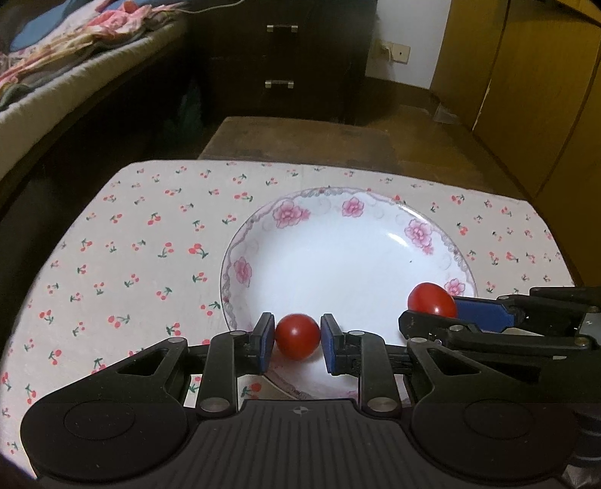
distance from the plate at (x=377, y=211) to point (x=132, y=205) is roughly twenty-five centimetres
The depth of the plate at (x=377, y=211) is twenty-five centimetres.
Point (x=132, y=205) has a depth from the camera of twenty-seven centimetres.
